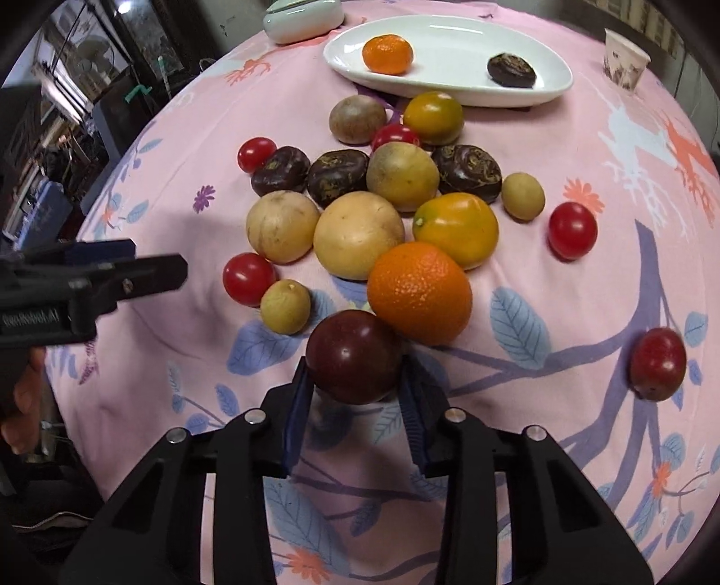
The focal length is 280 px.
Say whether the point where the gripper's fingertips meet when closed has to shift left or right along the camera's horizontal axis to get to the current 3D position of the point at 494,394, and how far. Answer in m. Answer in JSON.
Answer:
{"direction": "right", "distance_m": 0.063}

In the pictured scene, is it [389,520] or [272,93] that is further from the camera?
[272,93]

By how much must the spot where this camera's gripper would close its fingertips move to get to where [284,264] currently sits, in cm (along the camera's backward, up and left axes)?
(-2.8, 5.4, 4.3)

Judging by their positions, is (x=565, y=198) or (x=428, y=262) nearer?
(x=428, y=262)

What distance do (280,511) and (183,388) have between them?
0.306ft

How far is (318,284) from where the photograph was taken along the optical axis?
0.149 meters

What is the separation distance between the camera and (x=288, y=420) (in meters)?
0.077

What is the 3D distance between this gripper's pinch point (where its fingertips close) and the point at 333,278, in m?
0.050

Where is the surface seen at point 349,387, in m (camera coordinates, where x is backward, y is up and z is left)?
(-0.098, -0.034, 0.003)

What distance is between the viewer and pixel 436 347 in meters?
0.126

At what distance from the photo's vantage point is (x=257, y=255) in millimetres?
147

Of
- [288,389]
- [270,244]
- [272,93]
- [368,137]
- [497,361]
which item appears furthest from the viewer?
[272,93]

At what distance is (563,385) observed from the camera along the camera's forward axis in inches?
4.07

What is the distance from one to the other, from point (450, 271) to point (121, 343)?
24.6cm

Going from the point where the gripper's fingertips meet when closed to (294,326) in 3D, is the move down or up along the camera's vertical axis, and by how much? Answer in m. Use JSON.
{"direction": "up", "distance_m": 0.021}

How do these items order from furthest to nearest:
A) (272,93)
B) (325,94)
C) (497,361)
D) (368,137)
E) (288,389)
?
1. (272,93)
2. (325,94)
3. (368,137)
4. (497,361)
5. (288,389)

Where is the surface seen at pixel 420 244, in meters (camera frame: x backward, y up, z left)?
(-0.109, 0.020, -0.026)

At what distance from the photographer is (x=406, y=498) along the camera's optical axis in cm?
10.1

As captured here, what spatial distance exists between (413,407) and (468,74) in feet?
0.923

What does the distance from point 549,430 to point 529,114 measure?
0.762ft

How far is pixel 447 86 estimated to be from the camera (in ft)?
0.454

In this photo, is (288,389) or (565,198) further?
(565,198)

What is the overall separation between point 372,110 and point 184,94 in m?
0.390

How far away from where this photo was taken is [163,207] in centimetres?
20.7

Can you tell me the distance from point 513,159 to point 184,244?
0.248 meters

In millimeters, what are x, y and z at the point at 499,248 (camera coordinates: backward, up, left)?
(-133, 25, -77)

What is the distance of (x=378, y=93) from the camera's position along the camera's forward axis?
18.5 centimetres
